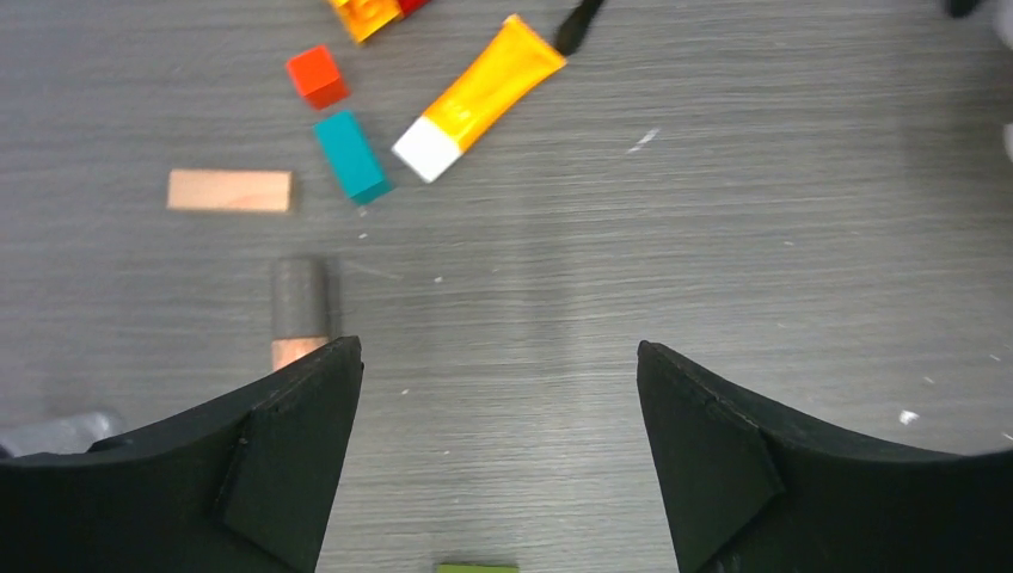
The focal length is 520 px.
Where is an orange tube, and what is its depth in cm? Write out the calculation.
Location: (484, 102)
Opposite edges: (414, 172), (540, 37)
Size in pixels = sqrt((540 - 414)^2 + (172 - 37)^2) = 185 px
Physical size: about 11.9 cm
Depth = focal length * physical size / size in pixels = 520 * 11.9 / 185 = 33.4 cm
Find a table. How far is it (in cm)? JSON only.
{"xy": [741, 239], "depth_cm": 32.8}
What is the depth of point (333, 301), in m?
0.325
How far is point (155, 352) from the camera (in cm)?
32.3
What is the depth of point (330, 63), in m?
0.310
